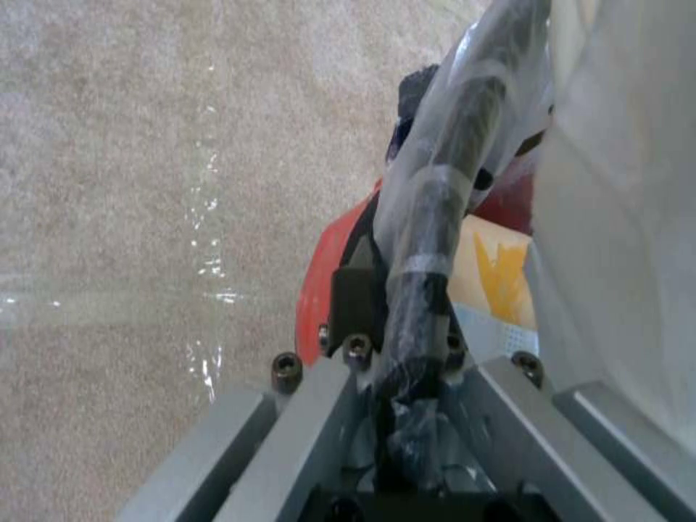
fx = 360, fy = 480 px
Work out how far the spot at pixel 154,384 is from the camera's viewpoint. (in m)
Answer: The distance between the lens and the spot at pixel 154,384 is 0.35 m.
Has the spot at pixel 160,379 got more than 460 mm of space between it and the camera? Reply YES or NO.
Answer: NO
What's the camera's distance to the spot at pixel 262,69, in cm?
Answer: From where the picture was taken, the spot at pixel 262,69 is about 53 cm away.
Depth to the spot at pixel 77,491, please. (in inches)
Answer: The distance between the lens and the spot at pixel 77,491 is 12 in.
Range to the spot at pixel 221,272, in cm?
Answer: The camera is separated from the spot at pixel 221,272 by 41 cm.
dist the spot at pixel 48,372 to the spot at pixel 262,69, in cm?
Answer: The real-world distance between the spot at pixel 48,372 and the spot at pixel 262,69 is approximately 38 cm.
